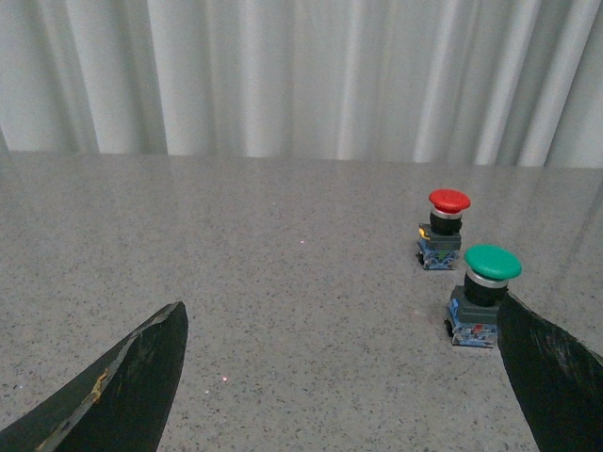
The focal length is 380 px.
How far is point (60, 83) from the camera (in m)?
0.662
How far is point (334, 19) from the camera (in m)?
0.583
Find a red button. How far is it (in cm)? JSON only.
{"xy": [448, 201], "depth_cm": 34.7}
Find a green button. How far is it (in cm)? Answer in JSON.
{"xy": [491, 261], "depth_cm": 26.1}
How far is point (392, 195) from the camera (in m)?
0.552
